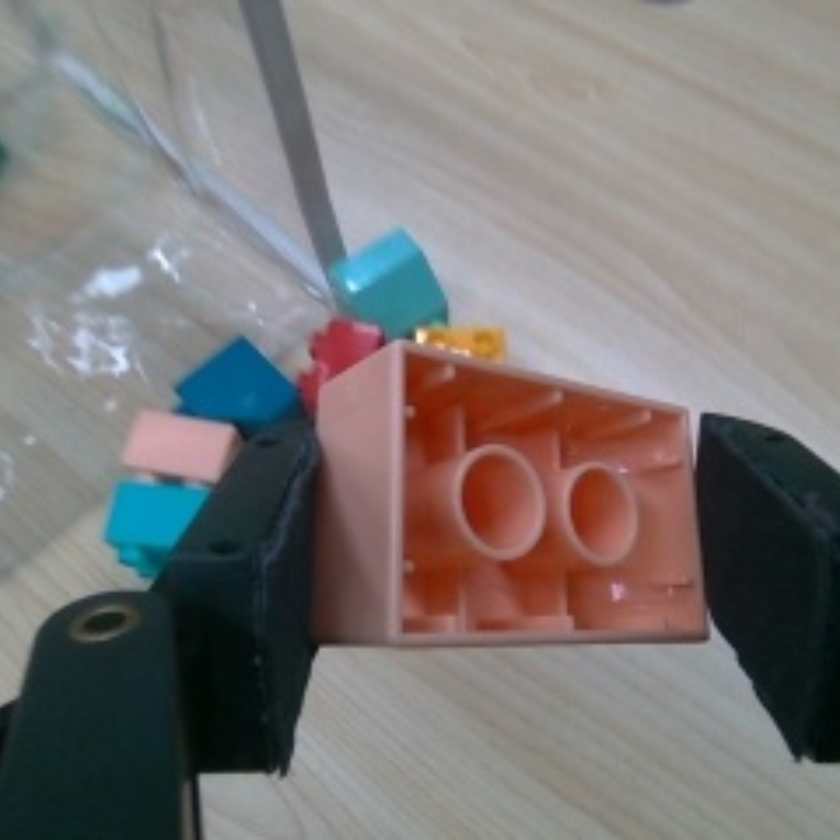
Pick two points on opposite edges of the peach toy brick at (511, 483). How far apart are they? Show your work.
True size: about 3.2 cm
Edge pixels: (511, 369), (511, 642)
Apparent size = 642 - 369 = 273 px
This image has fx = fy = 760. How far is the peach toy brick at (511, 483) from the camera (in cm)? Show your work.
Distance = focal length * true size / apparent size = 760 * 3.2 / 273 = 8.9 cm
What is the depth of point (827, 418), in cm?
27.4
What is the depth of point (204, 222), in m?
0.310
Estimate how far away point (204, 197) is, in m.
0.315
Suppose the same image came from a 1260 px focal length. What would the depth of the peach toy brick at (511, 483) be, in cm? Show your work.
Distance = focal length * true size / apparent size = 1260 * 3.2 / 273 = 14.8 cm
